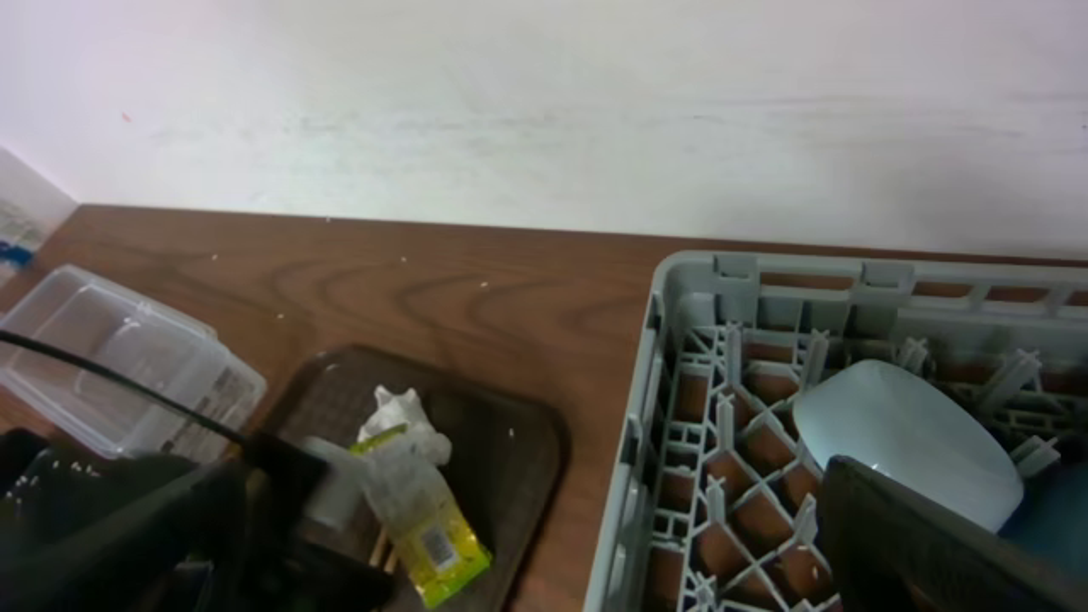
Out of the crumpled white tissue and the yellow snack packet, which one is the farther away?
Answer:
The crumpled white tissue is the farther one.
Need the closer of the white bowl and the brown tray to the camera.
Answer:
Closer: the white bowl
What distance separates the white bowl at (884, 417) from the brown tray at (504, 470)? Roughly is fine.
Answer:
Approximately 28 cm.
